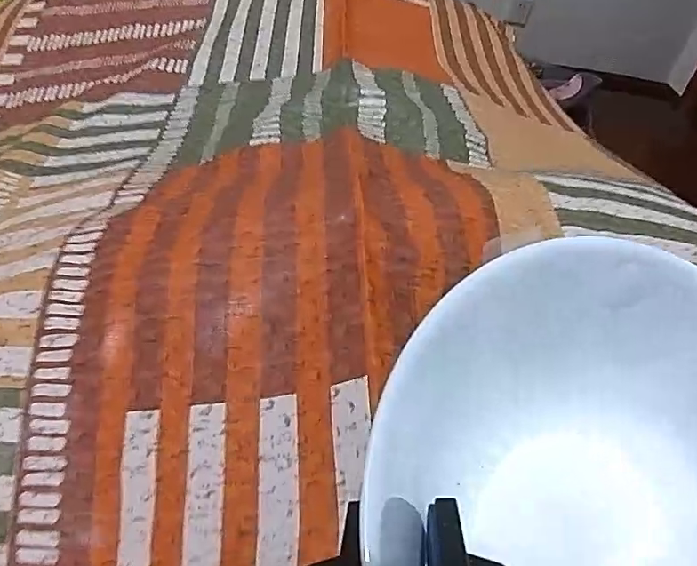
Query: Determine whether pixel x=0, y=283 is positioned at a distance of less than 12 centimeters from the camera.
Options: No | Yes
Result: No
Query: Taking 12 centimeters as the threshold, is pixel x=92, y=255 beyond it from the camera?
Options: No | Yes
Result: Yes
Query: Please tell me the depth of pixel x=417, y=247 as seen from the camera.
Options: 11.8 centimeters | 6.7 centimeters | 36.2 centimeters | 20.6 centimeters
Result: 20.6 centimeters
